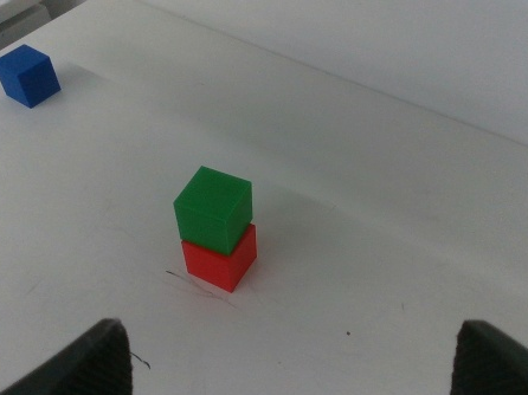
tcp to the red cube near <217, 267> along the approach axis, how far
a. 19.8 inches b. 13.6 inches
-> b
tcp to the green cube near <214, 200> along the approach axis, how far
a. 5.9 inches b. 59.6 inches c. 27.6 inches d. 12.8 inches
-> d
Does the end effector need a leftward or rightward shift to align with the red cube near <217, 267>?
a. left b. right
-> a
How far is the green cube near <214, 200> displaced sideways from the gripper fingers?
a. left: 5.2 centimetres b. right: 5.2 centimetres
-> a
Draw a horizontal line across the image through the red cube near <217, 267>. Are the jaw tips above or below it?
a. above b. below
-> b
